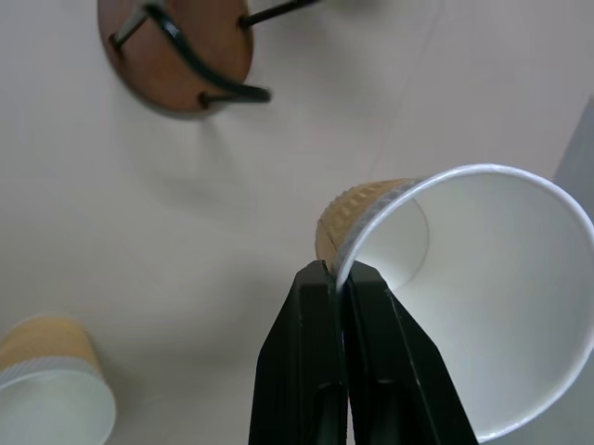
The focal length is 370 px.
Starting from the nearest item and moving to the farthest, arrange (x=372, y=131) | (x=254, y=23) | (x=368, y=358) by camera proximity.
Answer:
(x=368, y=358) → (x=254, y=23) → (x=372, y=131)

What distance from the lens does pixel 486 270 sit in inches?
4.85

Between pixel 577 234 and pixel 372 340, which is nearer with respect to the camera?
pixel 372 340

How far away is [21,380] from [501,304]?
244 mm

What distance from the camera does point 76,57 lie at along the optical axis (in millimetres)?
228

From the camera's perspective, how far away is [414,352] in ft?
0.210

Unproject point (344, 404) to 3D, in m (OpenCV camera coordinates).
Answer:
(0.009, 0.030, 0.061)

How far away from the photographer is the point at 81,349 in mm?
234

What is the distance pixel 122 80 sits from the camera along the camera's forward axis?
0.245 metres

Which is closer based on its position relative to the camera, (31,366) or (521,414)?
(521,414)

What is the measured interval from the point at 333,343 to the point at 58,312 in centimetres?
27.6

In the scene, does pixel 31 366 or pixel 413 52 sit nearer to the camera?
pixel 31 366

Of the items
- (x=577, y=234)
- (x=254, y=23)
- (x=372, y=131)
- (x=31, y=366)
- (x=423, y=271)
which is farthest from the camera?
(x=372, y=131)

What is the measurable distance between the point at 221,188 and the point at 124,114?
0.301 ft

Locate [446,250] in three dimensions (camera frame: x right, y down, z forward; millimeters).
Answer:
(60, 10, 141)

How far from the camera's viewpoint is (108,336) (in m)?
0.293

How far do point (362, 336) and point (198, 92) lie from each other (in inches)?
9.73

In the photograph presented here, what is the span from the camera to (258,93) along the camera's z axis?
18.5 centimetres

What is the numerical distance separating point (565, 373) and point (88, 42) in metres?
0.287

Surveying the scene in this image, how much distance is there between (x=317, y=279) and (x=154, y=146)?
0.752ft

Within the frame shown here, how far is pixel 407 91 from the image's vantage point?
15.77 inches

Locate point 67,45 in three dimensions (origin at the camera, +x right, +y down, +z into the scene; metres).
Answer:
(-0.140, -0.111, 0.224)

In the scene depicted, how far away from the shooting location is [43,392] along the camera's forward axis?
219 mm
